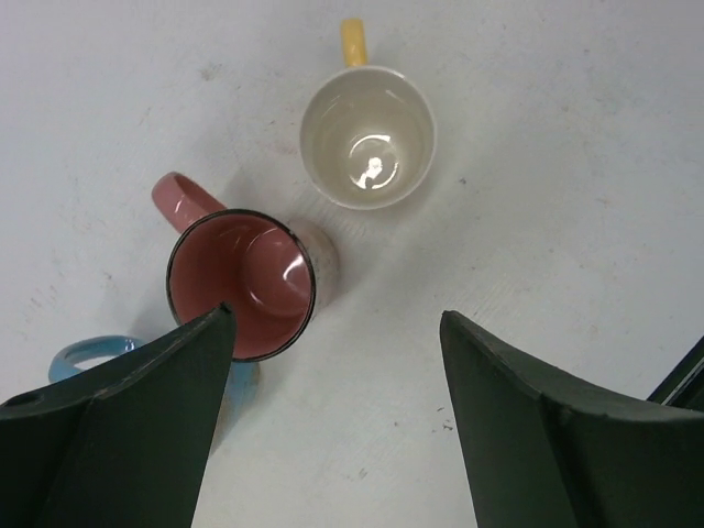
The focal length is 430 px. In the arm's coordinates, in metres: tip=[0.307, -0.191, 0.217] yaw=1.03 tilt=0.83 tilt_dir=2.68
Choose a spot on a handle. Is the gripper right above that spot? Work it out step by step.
Handle: pixel (182, 200)
Where the gripper would land: (368, 275)
Offset right in the image ≈ -0.102 m
Offset up in the image ≈ 0.049 m
Image right, in the arm's axes = (cos(yaw), sin(yaw)) = (cos(1.03), sin(1.03)) = (0.515, 0.857)
Image up, in the arm's axes = (-sin(yaw), cos(yaw)) = (-0.857, 0.515)
Move = offset right · image right + offset up · image up = -0.102 · (0.515, 0.857) + 0.049 · (-0.857, 0.515) = (-0.095, -0.062) m
New position = tip + move = (0.307, -0.191) + (-0.095, -0.062) = (0.212, -0.253) m
Distance to move = √((-0.095)² + (-0.062)²) = 0.113 m
Lined up (within 0.02 m)? 0.113 ≥ 0.02, so no
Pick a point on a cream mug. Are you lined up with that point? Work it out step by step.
Cream mug: pixel (392, 151)
Where the gripper would land: (368, 275)
Offset right in the image ≈ 0.018 m
Offset up in the image ≈ 0.097 m
Image right, in the arm's axes = (cos(yaw), sin(yaw)) = (cos(1.03), sin(1.03)) = (0.515, 0.857)
Image up, in the arm's axes = (-sin(yaw), cos(yaw)) = (-0.857, 0.515)
Move = offset right · image right + offset up · image up = 0.018 · (0.515, 0.857) + 0.097 · (-0.857, 0.515) = (-0.074, 0.065) m
New position = tip + move = (0.307, -0.191) + (-0.074, 0.065) = (0.233, -0.126) m
Distance to move = √((-0.074)² + 0.065²) = 0.098 m
Lined up (within 0.02 m)? 0.098 ≥ 0.02, so no
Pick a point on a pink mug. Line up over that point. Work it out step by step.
Pink mug: pixel (238, 257)
Where the gripper would land: (368, 275)
Offset right in the image ≈ -0.100 m
Offset up in the image ≈ 0.013 m
Image right, in the arm's axes = (cos(yaw), sin(yaw)) = (cos(1.03), sin(1.03)) = (0.515, 0.857)
Image up, in the arm's axes = (-sin(yaw), cos(yaw)) = (-0.857, 0.515)
Move = offset right · image right + offset up · image up = -0.100 · (0.515, 0.857) + 0.013 · (-0.857, 0.515) = (-0.063, -0.079) m
New position = tip + move = (0.307, -0.191) + (-0.063, -0.079) = (0.244, -0.270) m
Distance to move = √((-0.063)² + (-0.079)²) = 0.101 m
Lined up before moving (within 0.02 m)? 0.101 ≥ 0.02, so no
